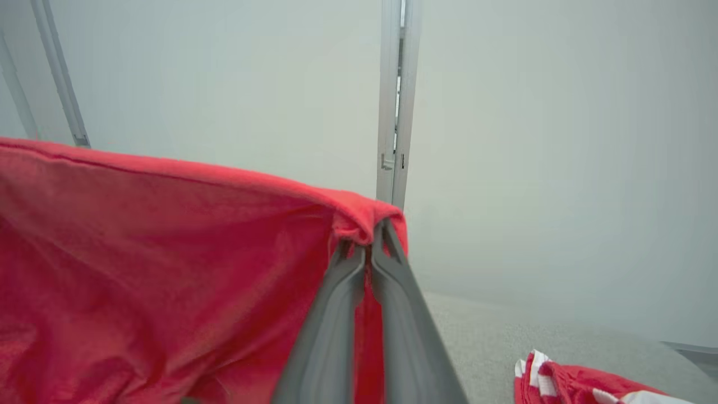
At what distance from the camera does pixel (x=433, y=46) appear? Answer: 530 millimetres from the camera.
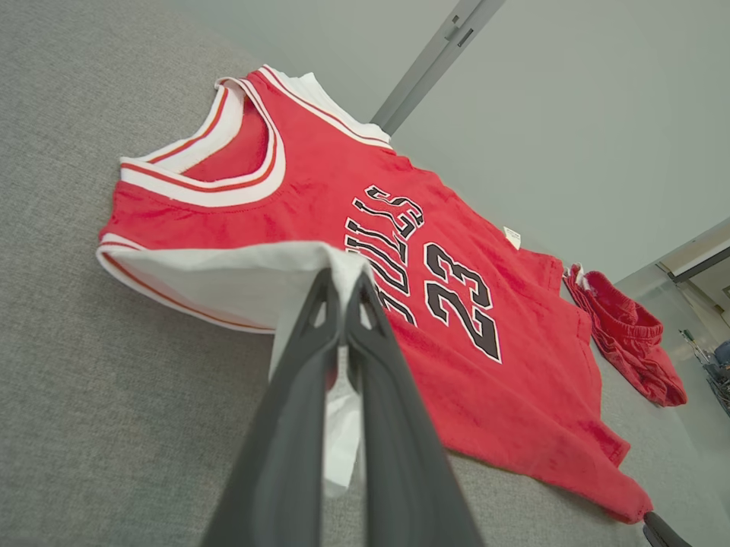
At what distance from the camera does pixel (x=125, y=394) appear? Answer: 139 millimetres from the camera.
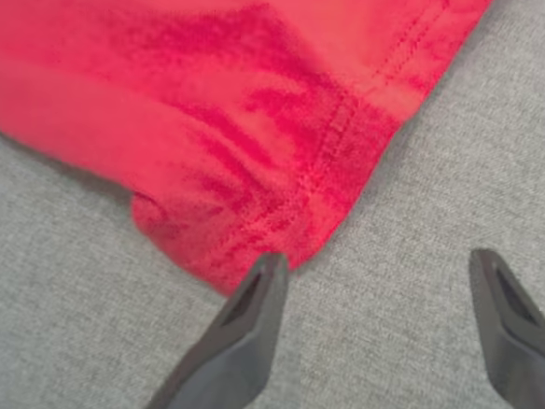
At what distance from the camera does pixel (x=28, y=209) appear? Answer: 154 millimetres from the camera.
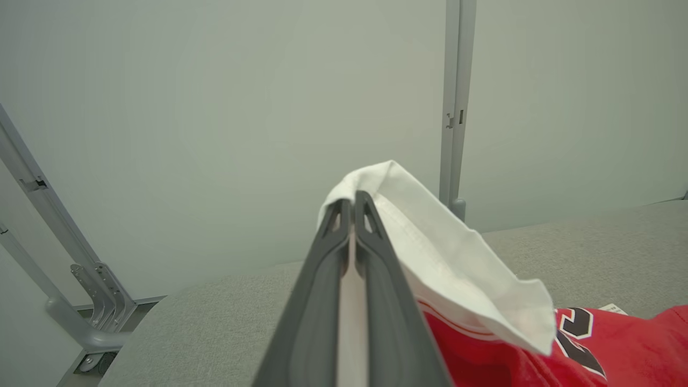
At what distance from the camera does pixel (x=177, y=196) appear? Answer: 614 millimetres from the camera.
